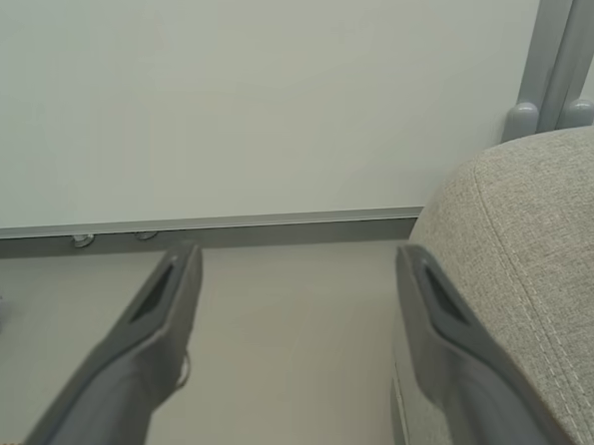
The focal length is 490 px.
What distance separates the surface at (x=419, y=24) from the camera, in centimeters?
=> 55.2 centimeters
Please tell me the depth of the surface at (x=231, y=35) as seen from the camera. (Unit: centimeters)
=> 55.5 centimeters
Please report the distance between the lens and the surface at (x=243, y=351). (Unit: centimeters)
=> 63.2 centimeters
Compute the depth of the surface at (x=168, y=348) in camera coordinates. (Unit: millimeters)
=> 85 millimeters
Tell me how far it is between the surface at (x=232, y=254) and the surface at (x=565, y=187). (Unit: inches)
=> 21.4 inches
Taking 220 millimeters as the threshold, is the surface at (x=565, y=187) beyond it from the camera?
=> yes
